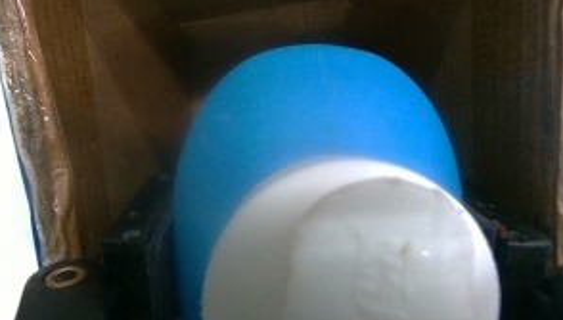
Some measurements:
Estimate depth: the surface at x=487, y=0. A rough figure will do. 9 cm
At which pixel can you see the box, and how far away, in cm? x=519, y=73, 8 cm
How far from the camera would you say the surface at x=182, y=271 is? A rough figure will do. 7 cm
